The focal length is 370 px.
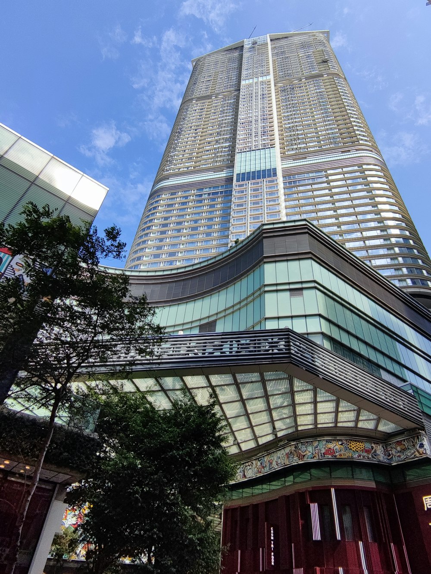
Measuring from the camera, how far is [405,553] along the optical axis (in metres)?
18.0

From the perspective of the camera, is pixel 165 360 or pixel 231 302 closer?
pixel 165 360

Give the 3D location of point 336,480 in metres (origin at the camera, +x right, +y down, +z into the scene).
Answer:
(6.46, 10.34, 19.70)

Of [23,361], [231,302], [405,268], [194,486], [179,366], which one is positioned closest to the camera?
[23,361]

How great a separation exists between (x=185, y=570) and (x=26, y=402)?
27.8 feet

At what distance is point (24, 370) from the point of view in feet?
40.4

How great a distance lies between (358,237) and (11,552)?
228 feet

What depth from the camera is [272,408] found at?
20.3 metres

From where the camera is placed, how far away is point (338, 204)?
79.4m

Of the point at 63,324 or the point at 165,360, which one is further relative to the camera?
the point at 165,360

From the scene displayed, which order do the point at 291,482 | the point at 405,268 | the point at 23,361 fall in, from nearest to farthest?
the point at 23,361
the point at 291,482
the point at 405,268

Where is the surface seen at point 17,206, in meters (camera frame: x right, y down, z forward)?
(-13.22, -5.36, 24.67)

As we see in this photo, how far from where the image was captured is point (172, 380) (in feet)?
62.2

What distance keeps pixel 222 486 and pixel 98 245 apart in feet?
36.7

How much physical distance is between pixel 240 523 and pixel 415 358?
17754mm

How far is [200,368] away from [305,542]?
10780 millimetres

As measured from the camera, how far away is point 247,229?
7969 centimetres

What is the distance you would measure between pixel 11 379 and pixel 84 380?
18.8 feet

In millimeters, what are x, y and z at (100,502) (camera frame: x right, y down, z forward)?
(-4025, 7551, 12922)

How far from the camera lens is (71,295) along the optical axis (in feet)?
42.9

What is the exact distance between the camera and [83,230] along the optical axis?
46.2 ft

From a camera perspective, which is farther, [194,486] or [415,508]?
[415,508]

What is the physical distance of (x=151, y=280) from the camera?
32344 mm
